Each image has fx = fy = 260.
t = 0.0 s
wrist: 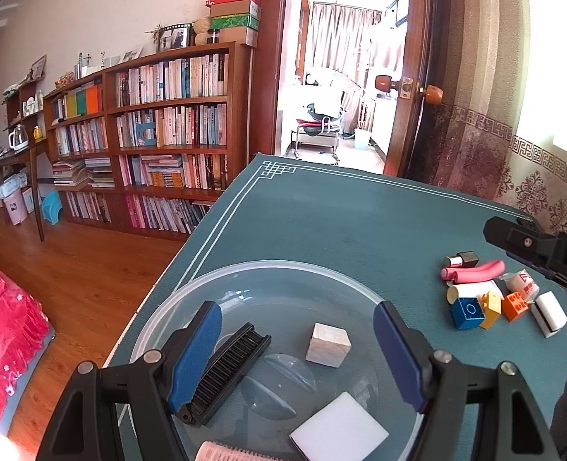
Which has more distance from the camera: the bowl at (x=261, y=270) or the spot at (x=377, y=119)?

The spot at (x=377, y=119) is the more distant one.

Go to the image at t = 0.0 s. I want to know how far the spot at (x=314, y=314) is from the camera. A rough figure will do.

The depth is 0.23 metres.

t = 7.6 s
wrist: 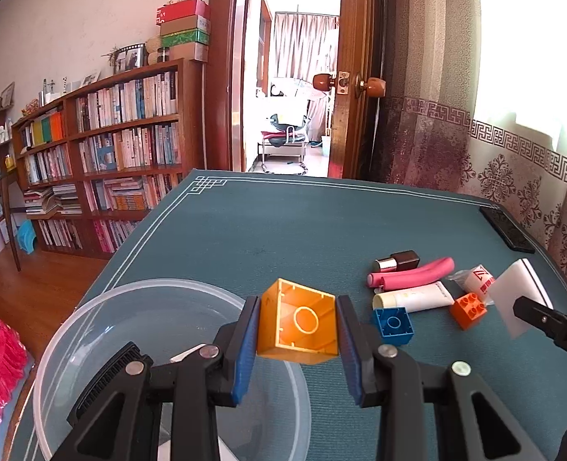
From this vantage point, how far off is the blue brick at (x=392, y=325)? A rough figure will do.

Around 0.20 metres.

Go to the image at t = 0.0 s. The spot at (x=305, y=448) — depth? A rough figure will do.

About 0.11 metres.

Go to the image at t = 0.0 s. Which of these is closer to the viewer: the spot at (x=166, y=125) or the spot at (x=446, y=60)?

Should be the spot at (x=446, y=60).

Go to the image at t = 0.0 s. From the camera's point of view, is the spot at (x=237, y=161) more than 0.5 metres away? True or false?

True.

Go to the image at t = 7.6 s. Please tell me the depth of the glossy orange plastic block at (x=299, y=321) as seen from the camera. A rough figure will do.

0.10 metres or so.

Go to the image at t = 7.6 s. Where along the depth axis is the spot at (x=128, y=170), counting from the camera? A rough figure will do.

The camera is 1.11 metres from the spot at (x=128, y=170).

